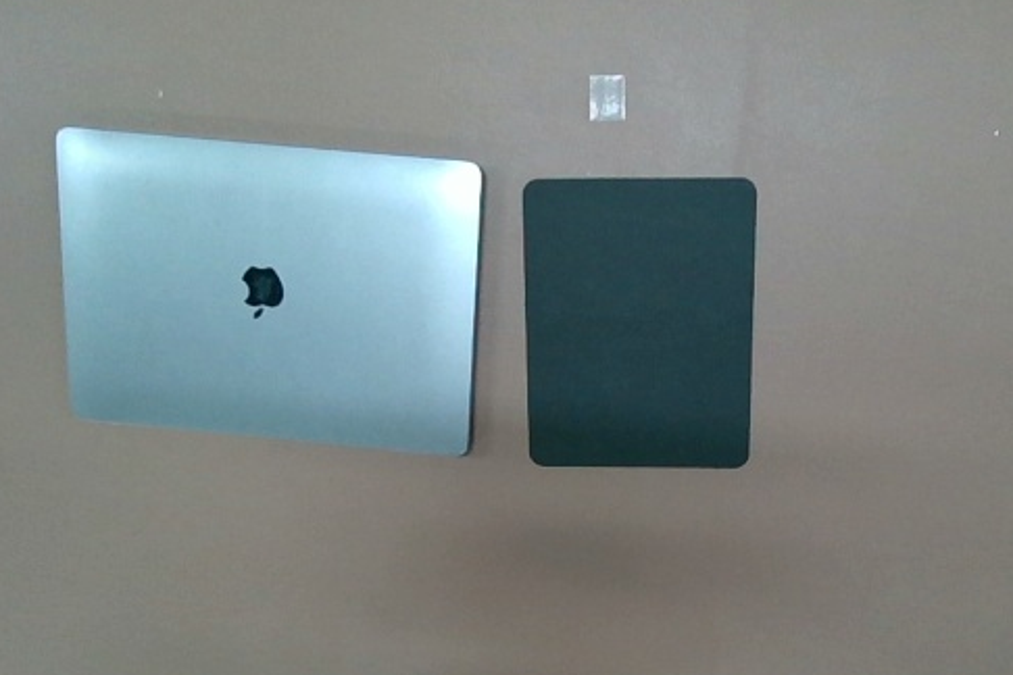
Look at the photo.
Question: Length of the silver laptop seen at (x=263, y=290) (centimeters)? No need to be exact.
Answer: Approximately 30 centimeters

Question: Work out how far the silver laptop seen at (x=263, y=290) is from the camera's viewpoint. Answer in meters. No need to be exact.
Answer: Approximately 0.58 meters

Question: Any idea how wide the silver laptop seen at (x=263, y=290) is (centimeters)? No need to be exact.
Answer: Approximately 21 centimeters

